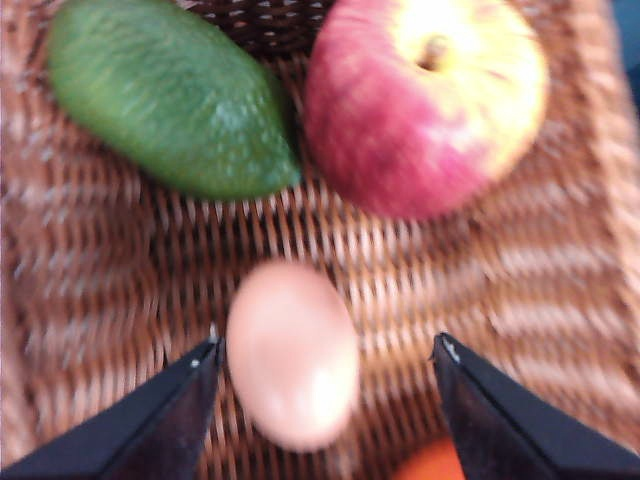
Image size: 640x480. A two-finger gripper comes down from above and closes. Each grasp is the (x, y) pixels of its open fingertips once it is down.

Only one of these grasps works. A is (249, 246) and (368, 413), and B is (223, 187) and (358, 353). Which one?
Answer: A

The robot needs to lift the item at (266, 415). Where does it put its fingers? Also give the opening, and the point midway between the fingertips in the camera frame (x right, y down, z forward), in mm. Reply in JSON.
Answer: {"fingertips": [[205, 348], [378, 337]], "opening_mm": 65, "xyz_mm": [-15, 39, 170]}

